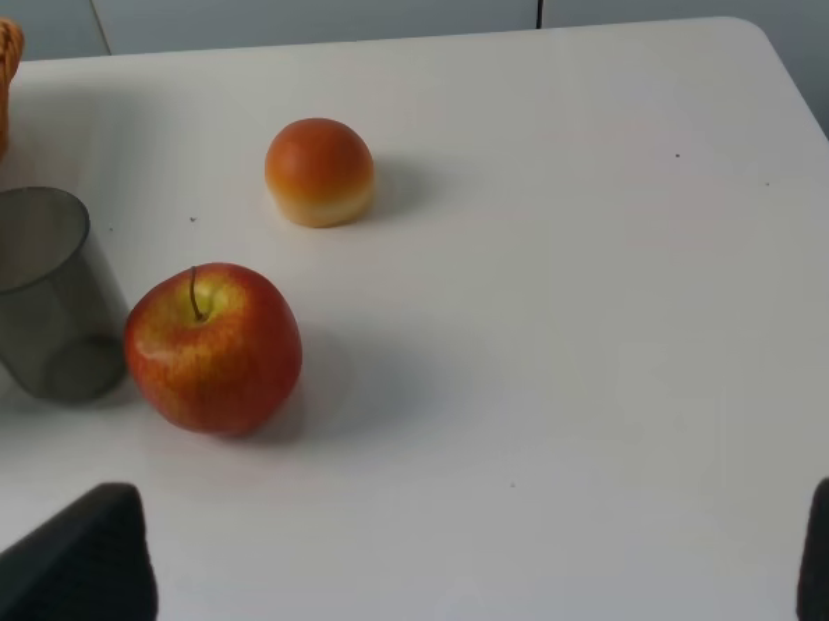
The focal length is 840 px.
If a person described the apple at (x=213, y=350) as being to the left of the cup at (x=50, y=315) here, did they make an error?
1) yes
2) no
1) yes
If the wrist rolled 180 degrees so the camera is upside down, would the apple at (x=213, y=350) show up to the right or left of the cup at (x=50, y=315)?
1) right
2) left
2) left
